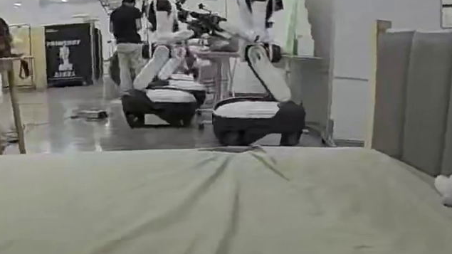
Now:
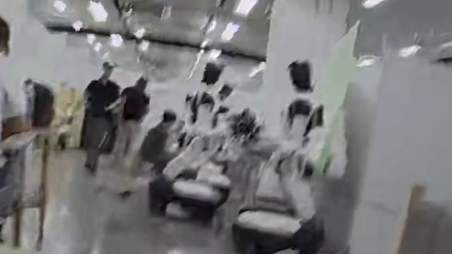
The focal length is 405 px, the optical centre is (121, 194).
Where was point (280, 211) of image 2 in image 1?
[257, 99]
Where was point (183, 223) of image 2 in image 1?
[164, 129]
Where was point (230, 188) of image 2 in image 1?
[205, 91]
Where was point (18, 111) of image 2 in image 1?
out of view
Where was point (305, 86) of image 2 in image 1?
out of view
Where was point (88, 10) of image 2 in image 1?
out of view
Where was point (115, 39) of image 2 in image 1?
out of view
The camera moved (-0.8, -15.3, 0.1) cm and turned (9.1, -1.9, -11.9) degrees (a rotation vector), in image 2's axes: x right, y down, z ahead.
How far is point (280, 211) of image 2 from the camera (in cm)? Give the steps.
In image 1: (257, 99)
Lens distortion: too large to triangulate
Depth ≈ 308.0 cm
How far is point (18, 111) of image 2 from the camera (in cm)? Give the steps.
In image 1: out of view, so can't triangulate
Depth ≈ 183.9 cm
